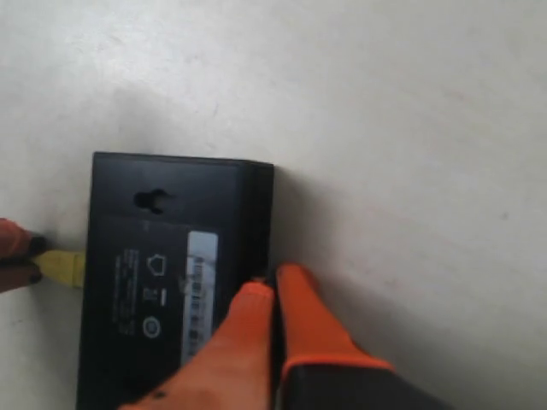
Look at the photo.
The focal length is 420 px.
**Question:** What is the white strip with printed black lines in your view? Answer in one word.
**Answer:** Barcode

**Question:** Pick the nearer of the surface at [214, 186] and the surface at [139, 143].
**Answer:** surface at [214, 186]

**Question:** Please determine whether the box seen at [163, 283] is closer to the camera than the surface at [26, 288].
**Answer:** Yes.

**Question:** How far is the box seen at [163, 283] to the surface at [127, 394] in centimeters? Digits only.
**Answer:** 3.6

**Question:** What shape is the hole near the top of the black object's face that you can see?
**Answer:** Like a keyhole

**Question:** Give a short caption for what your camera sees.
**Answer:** Orange gripper beside a black electronic device

